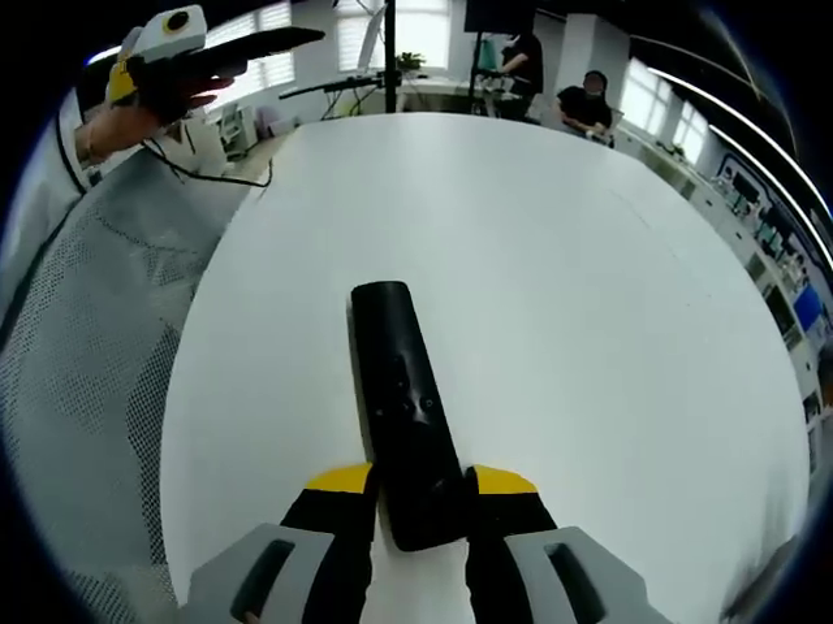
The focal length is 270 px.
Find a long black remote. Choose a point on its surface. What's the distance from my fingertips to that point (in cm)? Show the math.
Where the fingertips would meet: pixel (441, 442), depth ≈ 12.8 cm
Long black remote: pixel (414, 455), depth ≈ 11.1 cm
Forward = object depth - fingertip depth = 11.1 - 12.8 = -1.7 cm
Right of the fingertips ≈ -1.3 cm
Down from the fingertips ≈ -0.1 cm
Straight-line distance = √(forward² + right² + down²) = √((-1.7)² + (-1.3)² + (-0.1)²) = 2.1 cm
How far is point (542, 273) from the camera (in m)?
0.212
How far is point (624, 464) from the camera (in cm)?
12.3
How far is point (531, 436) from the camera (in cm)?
13.9
